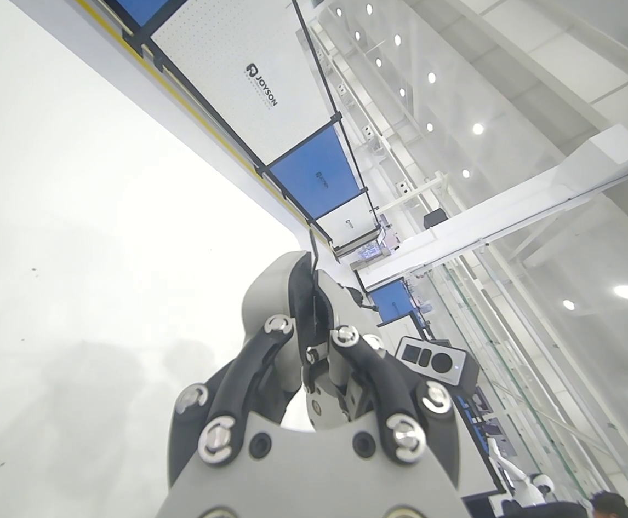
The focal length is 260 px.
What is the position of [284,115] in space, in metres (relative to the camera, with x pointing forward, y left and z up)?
(2.038, 0.237, 1.135)

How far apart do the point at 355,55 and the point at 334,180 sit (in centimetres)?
454.7

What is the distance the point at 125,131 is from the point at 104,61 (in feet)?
5.023

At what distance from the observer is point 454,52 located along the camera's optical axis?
351.7cm

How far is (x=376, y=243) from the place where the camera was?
383.9 centimetres

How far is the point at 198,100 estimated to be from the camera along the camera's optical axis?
181.6 centimetres

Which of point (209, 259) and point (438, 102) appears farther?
point (438, 102)

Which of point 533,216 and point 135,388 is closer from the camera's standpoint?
point 135,388

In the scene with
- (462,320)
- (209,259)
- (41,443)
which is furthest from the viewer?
(462,320)

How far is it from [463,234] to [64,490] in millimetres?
3515

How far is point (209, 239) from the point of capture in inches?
15.10

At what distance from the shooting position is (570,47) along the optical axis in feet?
7.838

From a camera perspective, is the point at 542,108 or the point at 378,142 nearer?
the point at 542,108

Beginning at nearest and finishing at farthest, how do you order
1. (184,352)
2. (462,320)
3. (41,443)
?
(41,443)
(184,352)
(462,320)

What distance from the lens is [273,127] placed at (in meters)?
2.100

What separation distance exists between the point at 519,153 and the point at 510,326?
2.976 meters

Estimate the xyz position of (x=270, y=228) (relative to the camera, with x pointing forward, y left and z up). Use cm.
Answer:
(63.1, 10.8, 7.4)

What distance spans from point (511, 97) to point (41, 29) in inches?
170.40

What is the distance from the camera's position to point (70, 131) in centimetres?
24.4

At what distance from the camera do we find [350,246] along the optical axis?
12.465 feet

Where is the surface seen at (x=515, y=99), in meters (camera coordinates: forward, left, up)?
(3.077, -2.454, 1.948)

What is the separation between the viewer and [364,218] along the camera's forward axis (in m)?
3.435

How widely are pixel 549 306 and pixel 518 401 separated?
1.765 meters
